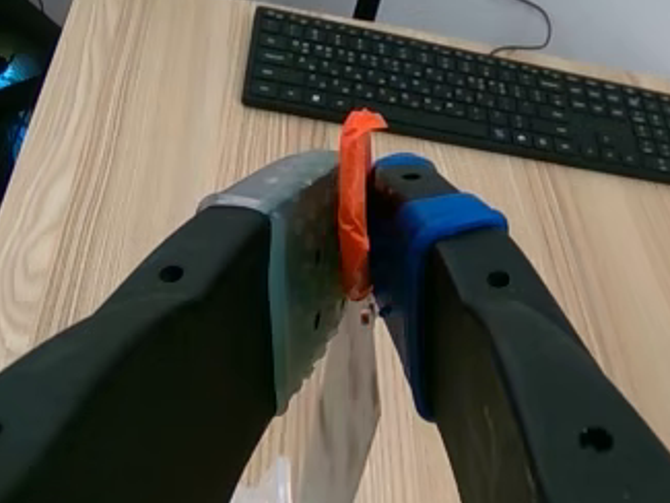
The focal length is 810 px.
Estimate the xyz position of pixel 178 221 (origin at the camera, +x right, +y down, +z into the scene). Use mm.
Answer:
(-97, -20, 525)

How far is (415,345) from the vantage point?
0.109 meters

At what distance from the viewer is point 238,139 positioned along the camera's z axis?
586 mm

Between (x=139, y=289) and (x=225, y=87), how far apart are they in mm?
550

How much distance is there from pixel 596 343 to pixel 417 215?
459 millimetres

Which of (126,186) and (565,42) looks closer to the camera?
(126,186)

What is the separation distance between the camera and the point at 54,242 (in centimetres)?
49.5

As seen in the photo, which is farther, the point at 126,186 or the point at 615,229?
the point at 615,229

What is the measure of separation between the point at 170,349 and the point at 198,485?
0.020 meters

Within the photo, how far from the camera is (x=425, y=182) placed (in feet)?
0.377

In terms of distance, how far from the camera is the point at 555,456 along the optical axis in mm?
65

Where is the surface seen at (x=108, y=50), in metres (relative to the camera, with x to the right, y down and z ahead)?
(-0.170, -0.152, 0.618)

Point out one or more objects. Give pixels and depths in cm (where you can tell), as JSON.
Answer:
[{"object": "black keyboard", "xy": [477, 97], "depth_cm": 65.9}, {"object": "strip", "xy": [332, 440]}]

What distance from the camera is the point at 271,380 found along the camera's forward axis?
0.112m

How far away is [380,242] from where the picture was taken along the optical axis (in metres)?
0.121

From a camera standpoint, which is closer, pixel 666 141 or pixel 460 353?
pixel 460 353

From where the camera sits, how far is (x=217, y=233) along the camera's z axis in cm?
9.9

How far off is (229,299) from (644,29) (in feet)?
2.563
